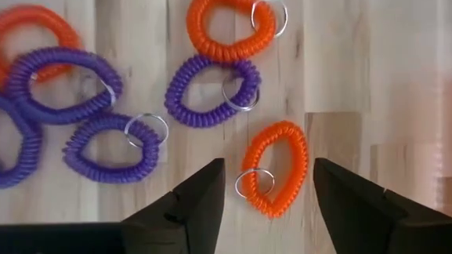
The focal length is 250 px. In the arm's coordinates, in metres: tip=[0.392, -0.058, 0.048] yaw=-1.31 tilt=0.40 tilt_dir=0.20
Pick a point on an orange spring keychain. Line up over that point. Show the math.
Orange spring keychain: at (274, 165)
Where the gripper would land: (262, 158)
Error right in the picture ≈ 0.008 m
Error up in the picture ≈ -0.005 m
Picture right, in the arm's axes = (cos(yaw), sin(yaw)) = (cos(-1.31), sin(-1.31)) = (0.258, -0.966)
Picture up, in the arm's axes = (-sin(yaw), cos(yaw)) = (0.966, 0.258)
Move = error right * picture right + error up * picture up = 0.008 * (0.258, -0.966) + (-0.005) * (0.966, 0.258) = (-0.003, -0.009) m
New position = tip + move = (0.392, -0.058) + (-0.003, -0.009) = (0.389, -0.067) m
Distance to move = sqrt((-0.003)^2 + (-0.009)^2) = 0.009 m
Lined up already (within 0.02 m)? 0.009 < 0.02, so yes
